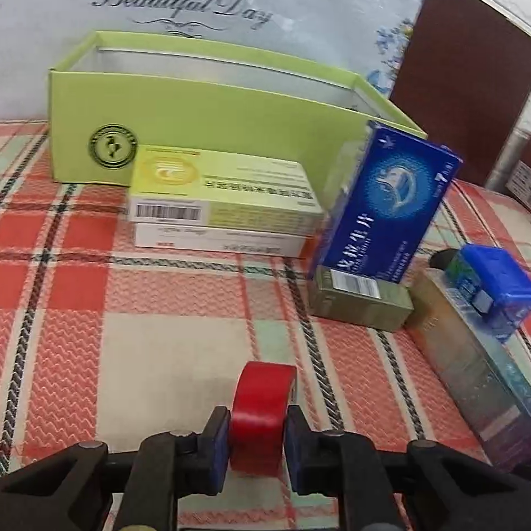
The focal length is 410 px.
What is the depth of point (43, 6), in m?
0.272
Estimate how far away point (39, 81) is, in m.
0.332
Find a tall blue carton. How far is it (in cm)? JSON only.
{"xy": [382, 213], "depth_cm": 22.9}
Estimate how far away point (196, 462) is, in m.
0.098
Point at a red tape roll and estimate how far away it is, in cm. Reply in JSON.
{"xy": [265, 389], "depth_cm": 14.0}
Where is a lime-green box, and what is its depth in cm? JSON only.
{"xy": [123, 90], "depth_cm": 22.9}
